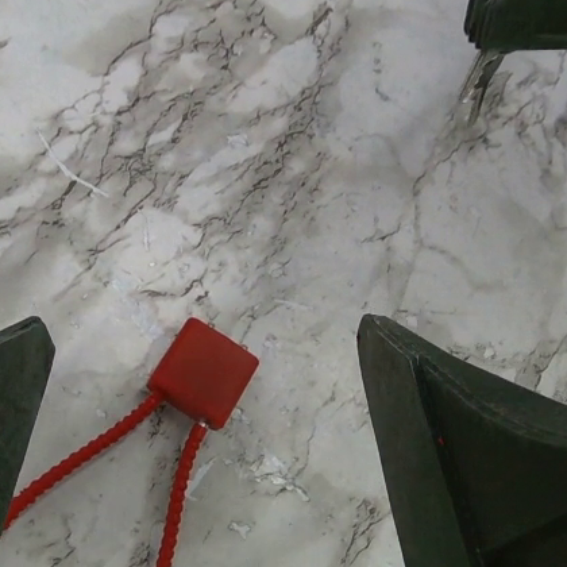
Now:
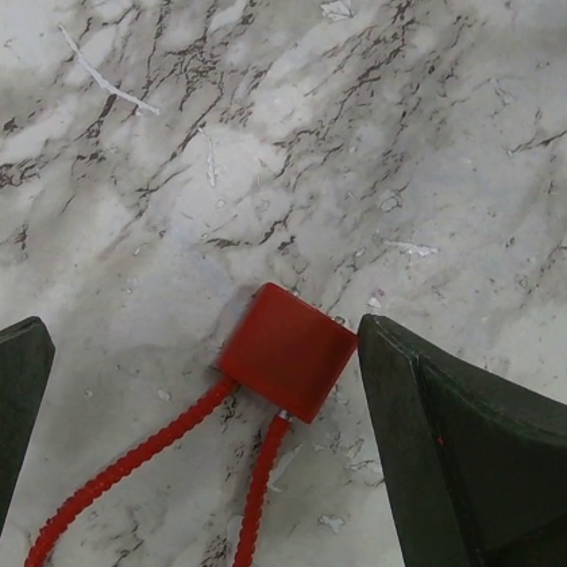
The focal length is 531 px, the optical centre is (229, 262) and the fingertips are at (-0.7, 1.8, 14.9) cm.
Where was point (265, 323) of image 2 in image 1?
[188, 346]
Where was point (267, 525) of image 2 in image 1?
[185, 532]
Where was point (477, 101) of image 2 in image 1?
[334, 207]
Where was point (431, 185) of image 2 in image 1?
[306, 261]
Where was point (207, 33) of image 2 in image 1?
[146, 146]
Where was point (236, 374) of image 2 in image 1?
[167, 387]
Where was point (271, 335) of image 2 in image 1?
[194, 356]
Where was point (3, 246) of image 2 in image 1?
out of view
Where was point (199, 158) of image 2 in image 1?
[137, 230]
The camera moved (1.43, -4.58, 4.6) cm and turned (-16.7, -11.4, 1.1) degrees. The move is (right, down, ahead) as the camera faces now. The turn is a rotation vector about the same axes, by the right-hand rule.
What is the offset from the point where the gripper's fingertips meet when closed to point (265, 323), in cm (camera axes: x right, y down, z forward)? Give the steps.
Match in image 1: (188, 346)
Lens distortion: small
Corrected for the turn = (188, 346) rotated by (16.7, 11.4, -1.1) degrees = (295, 189)
Disparity in y = 189 - 323 = -134 px
Pixels from centre = 189 - 262 = -73 px
Depth = (focal length * move down - pixels from centre * move ahead) / disparity = (531 * (-4.58) - (-73) * 4.6) / (-134) = (-2431.98 - (-335.8)) / (-134) = -2096.18 / (-134) = 15.6 cm
Right of the camera = (x - centre x) * depth / focal length = (265 - 229) * 15.6 / 531 = 1.1 cm
Down from the camera = (y - centre y) * depth / focal length = (323 - 262) * 15.6 / 531 = 1.8 cm
From the fingertips = (right, down, depth) - fingertips = (1.1, 1.8, 15.6) - (-0.7, 1.8, 14.9) = (1.8, 0.0, 0.7) cm
Is that point where the fingertips would close? yes
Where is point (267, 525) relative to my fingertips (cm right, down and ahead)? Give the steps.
Match in image 1: (185, 532)
Lens distortion: small
Corrected for the turn = (185, 532) rotated by (16.7, 11.4, -1.1) degrees = (294, 358)
Disparity in y = 358 - 525 = -167 px
Pixels from centre = 358 - 262 = 96 px
Depth = (focal length * move down - pixels from centre * move ahead) / disparity = (531 * (-4.58) - 96 * 4.6) / (-167) = (-2431.98 - 441.6) / (-167) = -2873.58 / (-167) = 17.2 cm
Right of the camera = (x - centre x) * depth / focal length = (267 - 229) * 17.2 / 531 = 1.2 cm
Down from the camera = (y - centre y) * depth / focal length = (525 - 262) * 17.2 / 531 = 8.5 cm
From the fingertips = (right, down, depth) - fingertips = (1.2, 8.5, 17.2) - (-0.7, 1.8, 14.9) = (1.9, 6.7, 2.3) cm
Is that point where the fingertips would close? no
